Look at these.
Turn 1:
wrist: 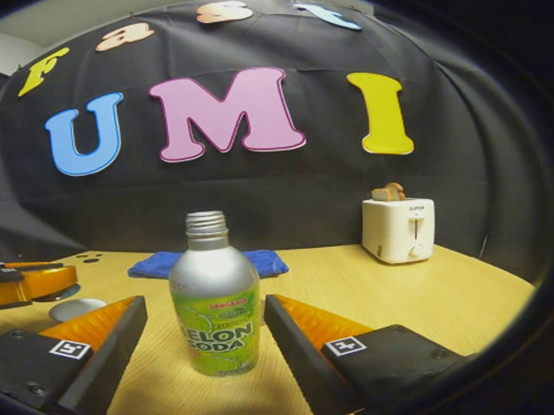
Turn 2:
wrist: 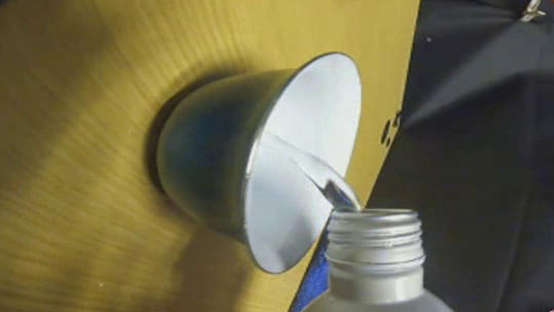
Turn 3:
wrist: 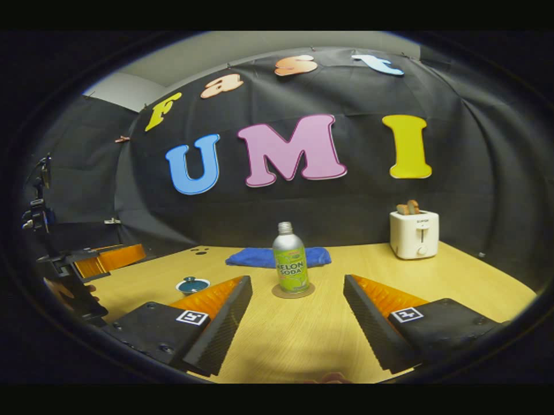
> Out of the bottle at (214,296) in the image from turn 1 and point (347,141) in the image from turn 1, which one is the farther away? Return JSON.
{"estimate": "point (347,141) in the image from turn 1"}
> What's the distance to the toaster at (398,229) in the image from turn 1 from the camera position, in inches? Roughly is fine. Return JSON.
{"estimate_in": 17}
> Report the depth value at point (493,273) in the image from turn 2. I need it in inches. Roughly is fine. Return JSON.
{"estimate_in": 14}
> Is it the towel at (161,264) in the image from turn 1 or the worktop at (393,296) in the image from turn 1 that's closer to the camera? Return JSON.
{"estimate": "worktop"}
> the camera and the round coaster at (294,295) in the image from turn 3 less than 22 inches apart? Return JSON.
{"estimate": true}
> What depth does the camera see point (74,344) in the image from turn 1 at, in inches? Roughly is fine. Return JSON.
{"estimate_in": 2}
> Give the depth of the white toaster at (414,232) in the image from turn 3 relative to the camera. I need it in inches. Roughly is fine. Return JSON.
{"estimate_in": 15}
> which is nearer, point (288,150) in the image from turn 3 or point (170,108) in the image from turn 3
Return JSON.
{"estimate": "point (288,150) in the image from turn 3"}
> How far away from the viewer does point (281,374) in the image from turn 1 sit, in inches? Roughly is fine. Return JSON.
{"estimate_in": 7}
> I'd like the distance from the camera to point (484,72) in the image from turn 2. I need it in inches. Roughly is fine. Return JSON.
{"estimate_in": 18}
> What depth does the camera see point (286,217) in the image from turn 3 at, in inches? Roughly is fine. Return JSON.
{"estimate_in": 27}
